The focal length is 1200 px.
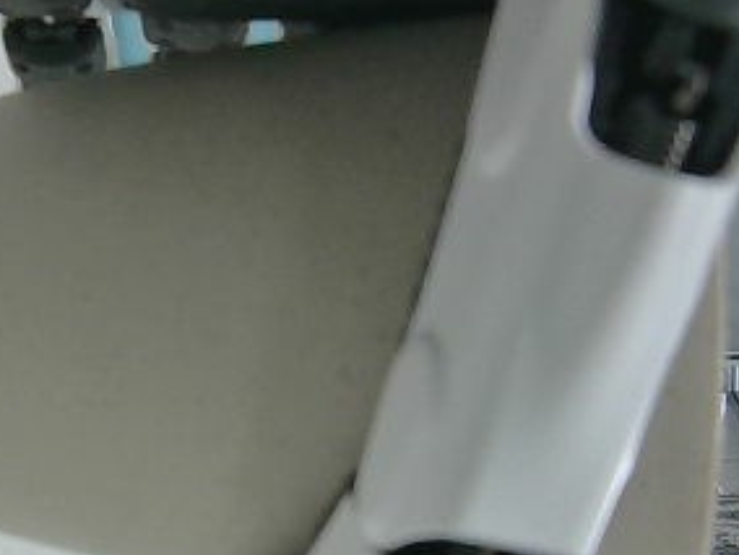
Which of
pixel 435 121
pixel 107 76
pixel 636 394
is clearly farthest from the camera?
pixel 107 76

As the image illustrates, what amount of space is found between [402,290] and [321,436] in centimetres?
1.6

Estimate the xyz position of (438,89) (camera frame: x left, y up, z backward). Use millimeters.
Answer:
(-6, 17, -114)

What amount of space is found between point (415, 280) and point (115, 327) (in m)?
0.031

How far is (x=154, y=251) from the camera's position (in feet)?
0.391

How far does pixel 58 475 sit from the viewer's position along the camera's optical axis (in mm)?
125

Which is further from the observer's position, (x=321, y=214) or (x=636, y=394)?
(x=321, y=214)

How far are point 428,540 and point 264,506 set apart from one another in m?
0.025

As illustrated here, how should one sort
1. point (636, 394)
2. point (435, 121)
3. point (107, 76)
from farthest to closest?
point (107, 76), point (435, 121), point (636, 394)

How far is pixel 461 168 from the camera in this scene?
3.52 inches

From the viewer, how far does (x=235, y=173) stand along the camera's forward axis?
0.118m

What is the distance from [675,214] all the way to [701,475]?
0.043 metres

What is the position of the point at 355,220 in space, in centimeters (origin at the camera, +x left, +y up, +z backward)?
(0.1, 0.5, -11.3)

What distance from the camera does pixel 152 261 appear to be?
0.390 ft

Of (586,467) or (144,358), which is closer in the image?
(586,467)

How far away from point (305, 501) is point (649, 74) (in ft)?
0.185

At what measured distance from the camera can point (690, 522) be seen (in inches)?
4.64

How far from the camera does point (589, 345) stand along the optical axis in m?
0.085

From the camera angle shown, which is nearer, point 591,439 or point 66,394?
point 591,439

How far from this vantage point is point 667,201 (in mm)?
80

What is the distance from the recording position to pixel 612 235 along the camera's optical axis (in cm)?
8.1

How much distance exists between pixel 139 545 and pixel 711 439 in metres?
0.059

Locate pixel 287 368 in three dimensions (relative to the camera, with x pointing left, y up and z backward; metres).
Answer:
(0.008, -0.009, -0.114)
